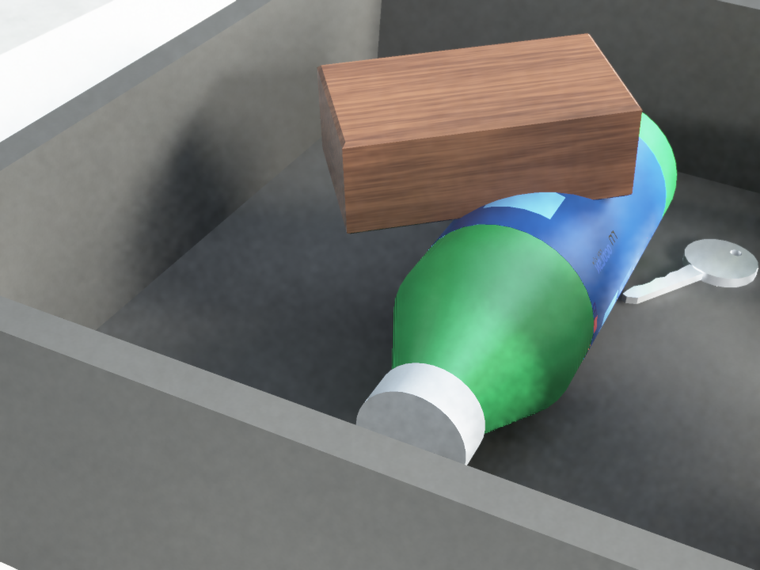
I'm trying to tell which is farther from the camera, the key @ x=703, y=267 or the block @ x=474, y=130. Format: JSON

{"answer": "key"}

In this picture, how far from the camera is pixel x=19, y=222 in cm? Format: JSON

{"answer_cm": 32.8}

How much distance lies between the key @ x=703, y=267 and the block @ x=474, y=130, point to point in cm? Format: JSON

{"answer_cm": 12.7}

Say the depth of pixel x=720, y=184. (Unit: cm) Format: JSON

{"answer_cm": 48.6}

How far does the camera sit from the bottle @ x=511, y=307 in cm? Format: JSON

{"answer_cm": 32.1}

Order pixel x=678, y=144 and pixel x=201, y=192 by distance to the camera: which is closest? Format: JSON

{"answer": "pixel x=201, y=192"}

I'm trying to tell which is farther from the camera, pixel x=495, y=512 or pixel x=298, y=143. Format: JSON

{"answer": "pixel x=298, y=143"}

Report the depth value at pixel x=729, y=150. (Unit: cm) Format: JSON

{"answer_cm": 47.9}

